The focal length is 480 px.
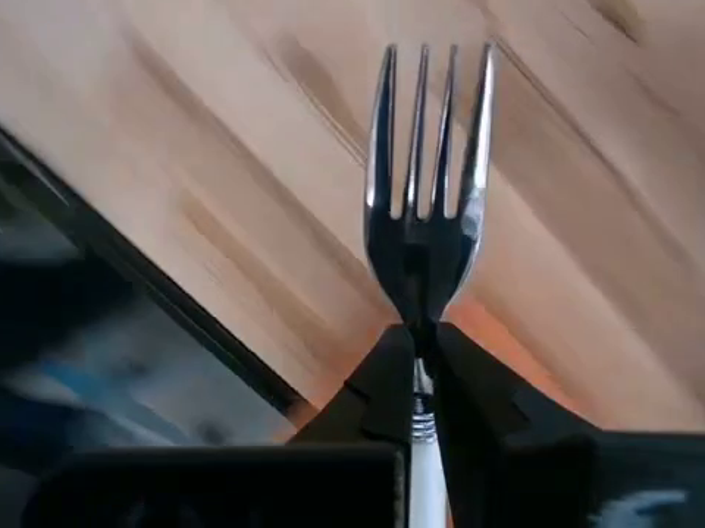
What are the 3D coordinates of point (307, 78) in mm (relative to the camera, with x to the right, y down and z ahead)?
(-21, -91, 234)

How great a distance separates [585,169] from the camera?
0.23 metres

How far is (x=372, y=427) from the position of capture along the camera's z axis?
0.06m

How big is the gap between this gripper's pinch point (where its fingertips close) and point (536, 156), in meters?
0.16

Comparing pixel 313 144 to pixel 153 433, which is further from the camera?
pixel 153 433

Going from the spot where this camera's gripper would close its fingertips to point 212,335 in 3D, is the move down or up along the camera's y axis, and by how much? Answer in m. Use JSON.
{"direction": "down", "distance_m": 0.025}

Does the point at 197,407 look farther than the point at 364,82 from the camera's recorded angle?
Yes

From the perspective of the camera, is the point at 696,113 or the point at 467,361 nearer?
the point at 467,361

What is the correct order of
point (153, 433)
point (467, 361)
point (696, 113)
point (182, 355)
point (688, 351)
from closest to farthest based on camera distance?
point (467, 361), point (696, 113), point (688, 351), point (182, 355), point (153, 433)

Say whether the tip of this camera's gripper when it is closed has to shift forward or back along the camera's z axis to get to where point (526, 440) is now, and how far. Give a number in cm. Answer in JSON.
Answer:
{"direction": "back", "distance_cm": 5.1}

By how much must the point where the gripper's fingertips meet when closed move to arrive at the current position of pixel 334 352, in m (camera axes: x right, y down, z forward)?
(-0.027, 0.035, 0.183)

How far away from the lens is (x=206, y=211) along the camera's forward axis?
10.65 inches

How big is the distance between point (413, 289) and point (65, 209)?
9.82 inches

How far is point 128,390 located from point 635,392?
0.32m

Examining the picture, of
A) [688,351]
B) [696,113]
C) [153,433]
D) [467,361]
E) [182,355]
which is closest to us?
[467,361]

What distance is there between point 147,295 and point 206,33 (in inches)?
6.11

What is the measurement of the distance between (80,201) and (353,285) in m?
0.16

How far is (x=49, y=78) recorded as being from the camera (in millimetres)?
257

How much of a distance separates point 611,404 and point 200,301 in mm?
252

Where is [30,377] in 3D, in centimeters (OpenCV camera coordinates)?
(-21.6, 7.6, 32.8)

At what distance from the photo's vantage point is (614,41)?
20.4 centimetres

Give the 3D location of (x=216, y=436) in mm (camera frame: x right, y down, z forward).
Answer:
(-94, 121, 337)

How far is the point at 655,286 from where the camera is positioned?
0.24m

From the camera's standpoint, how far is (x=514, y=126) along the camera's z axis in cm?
22.5

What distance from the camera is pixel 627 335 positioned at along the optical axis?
254mm

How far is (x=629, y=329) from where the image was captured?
25.3 cm

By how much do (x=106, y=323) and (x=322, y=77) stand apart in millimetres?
206
